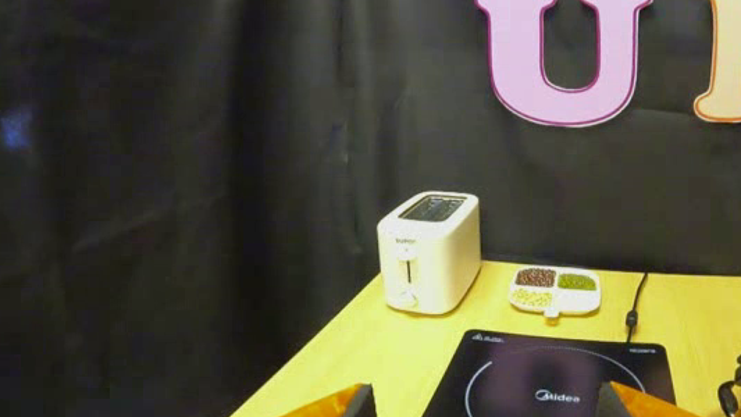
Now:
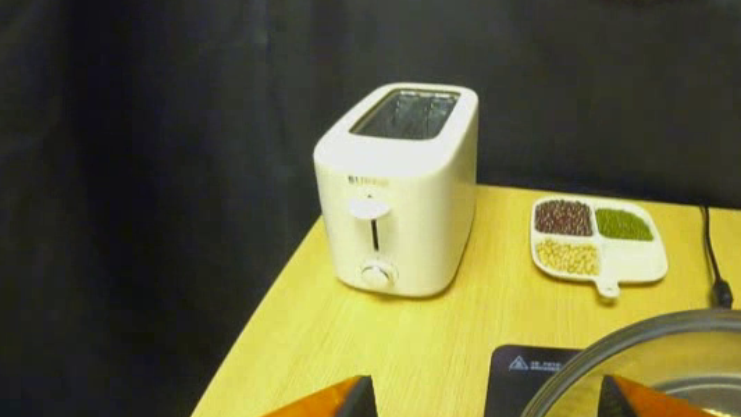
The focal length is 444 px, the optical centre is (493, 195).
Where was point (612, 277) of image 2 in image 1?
[557, 309]
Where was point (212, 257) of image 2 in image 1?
[298, 298]
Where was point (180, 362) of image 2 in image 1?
[262, 365]
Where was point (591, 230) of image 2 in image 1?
[552, 284]
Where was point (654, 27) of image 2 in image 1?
[593, 146]
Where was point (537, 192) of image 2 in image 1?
[522, 264]
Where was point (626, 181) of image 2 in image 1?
[587, 255]
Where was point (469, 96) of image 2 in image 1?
[472, 199]
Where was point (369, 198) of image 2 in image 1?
[406, 250]
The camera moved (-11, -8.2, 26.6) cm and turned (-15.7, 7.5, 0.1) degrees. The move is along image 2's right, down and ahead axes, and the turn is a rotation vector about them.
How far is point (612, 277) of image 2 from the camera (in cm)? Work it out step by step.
Match in image 1: (557, 309)
Lens distortion: too large to triangulate
Depth: about 43.1 cm
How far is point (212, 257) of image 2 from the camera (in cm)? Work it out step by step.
Match in image 1: (298, 298)
Lens distortion: too large to triangulate
Depth: about 51.4 cm
